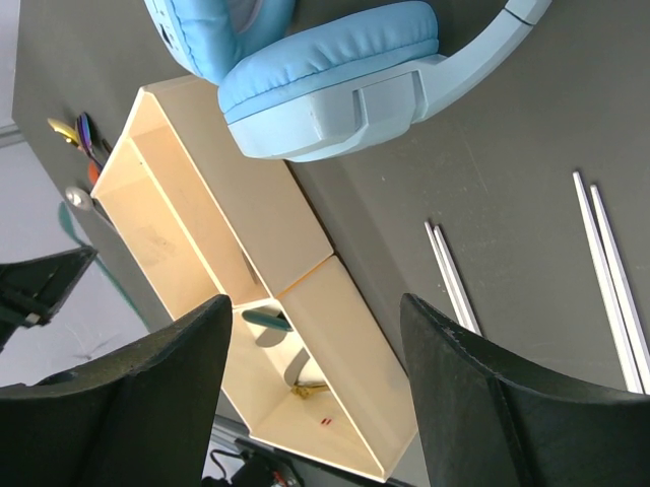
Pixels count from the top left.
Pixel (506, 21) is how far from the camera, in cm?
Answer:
~14.0cm.
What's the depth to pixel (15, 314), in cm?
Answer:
~39.5cm.
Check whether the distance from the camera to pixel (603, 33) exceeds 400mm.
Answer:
No.
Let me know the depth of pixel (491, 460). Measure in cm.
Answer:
~7.0cm.
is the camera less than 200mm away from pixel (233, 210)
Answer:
No.
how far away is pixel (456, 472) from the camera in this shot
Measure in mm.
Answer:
~88mm.
